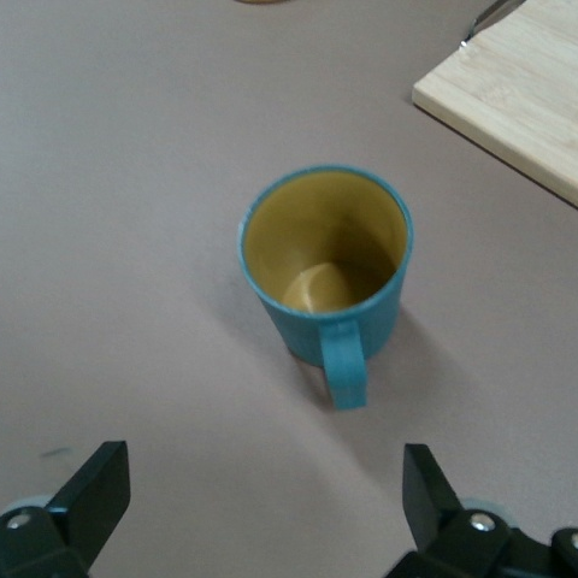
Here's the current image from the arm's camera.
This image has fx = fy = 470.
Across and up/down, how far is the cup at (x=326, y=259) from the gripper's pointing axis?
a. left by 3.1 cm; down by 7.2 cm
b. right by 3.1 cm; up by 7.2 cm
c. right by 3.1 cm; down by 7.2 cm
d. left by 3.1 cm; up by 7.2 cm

b

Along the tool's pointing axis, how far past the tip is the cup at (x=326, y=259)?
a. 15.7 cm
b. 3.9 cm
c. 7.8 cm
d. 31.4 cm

a

